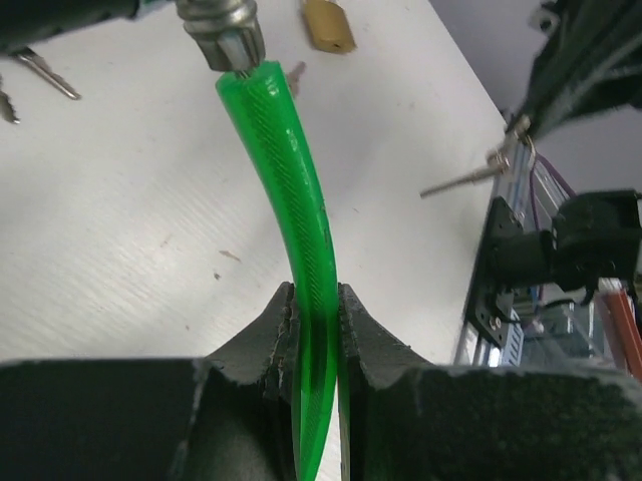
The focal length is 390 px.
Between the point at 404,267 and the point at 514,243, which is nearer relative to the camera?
the point at 404,267

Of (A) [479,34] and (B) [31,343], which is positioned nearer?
(B) [31,343]

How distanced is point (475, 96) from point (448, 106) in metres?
0.095

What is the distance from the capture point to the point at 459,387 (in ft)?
0.107

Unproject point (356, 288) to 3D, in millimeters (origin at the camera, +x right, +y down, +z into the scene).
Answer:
(28, 35, 315)

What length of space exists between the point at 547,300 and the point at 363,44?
0.390m

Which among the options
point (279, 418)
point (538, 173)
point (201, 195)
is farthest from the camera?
point (538, 173)

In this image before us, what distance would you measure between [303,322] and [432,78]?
1.510ft

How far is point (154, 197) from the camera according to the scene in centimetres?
22.6

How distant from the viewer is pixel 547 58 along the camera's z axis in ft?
0.651

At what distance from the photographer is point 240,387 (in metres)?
0.043

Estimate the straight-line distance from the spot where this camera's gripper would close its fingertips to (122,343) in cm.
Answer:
11.7

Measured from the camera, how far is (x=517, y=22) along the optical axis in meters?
0.550

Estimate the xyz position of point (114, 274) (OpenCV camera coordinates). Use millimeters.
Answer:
(-107, 15, 203)

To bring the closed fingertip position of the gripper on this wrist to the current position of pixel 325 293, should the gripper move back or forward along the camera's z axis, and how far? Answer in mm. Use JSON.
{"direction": "back", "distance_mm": 44}

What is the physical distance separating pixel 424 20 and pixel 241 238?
0.425 meters

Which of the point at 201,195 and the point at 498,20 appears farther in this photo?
the point at 498,20

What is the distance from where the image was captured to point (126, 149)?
8.73 inches

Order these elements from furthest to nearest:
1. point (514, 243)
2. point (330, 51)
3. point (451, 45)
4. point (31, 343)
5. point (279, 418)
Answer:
point (451, 45), point (514, 243), point (330, 51), point (31, 343), point (279, 418)

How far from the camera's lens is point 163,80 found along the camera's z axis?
246 millimetres

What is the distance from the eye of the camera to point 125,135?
0.223 meters

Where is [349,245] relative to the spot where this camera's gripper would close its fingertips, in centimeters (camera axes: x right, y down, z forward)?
(2.3, -1.8, 17.2)

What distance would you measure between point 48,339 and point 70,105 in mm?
122

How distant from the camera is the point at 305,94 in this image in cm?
32.9

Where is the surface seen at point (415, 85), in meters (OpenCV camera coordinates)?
(0.109, -0.183, 0.452)

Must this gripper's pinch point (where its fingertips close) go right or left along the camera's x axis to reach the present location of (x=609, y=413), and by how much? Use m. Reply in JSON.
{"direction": "right", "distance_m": 0.023}

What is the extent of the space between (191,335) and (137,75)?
15.9 centimetres
